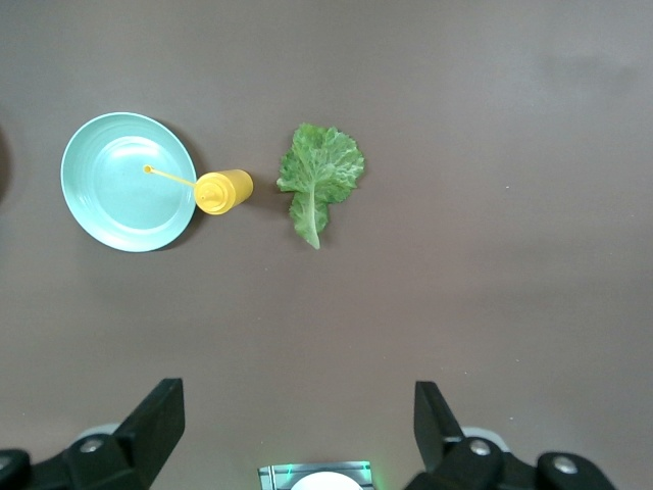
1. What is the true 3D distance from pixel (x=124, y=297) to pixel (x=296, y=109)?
around 15.8 in
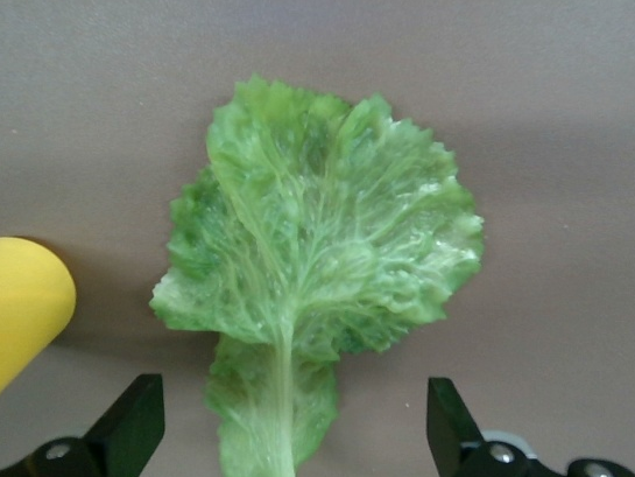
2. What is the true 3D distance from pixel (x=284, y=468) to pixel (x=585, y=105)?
around 7.1 in
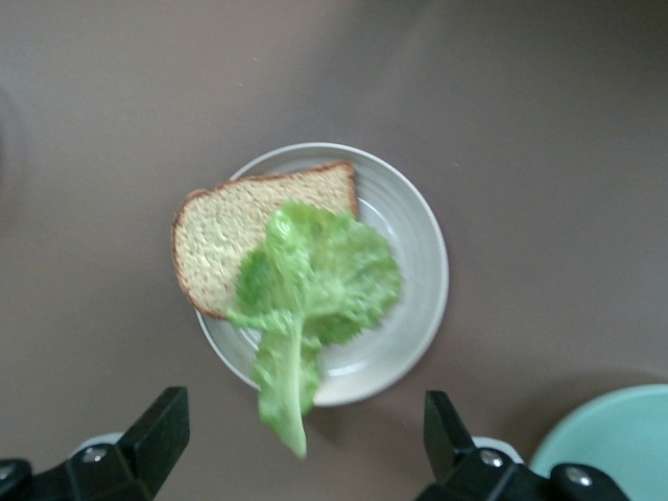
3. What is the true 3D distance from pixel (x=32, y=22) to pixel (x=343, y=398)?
around 17.7 in
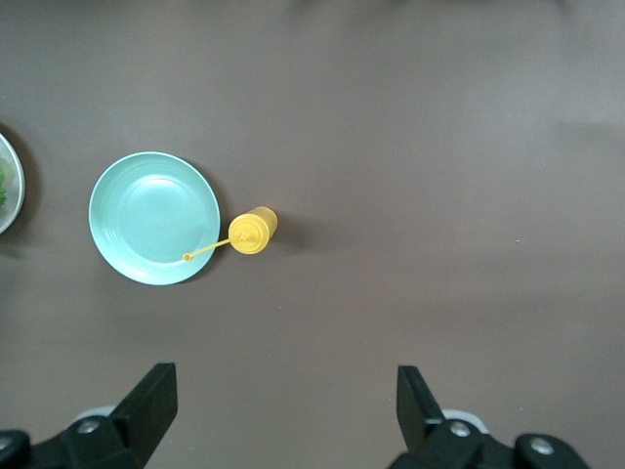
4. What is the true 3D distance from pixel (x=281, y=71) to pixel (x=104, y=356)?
around 21.1 in
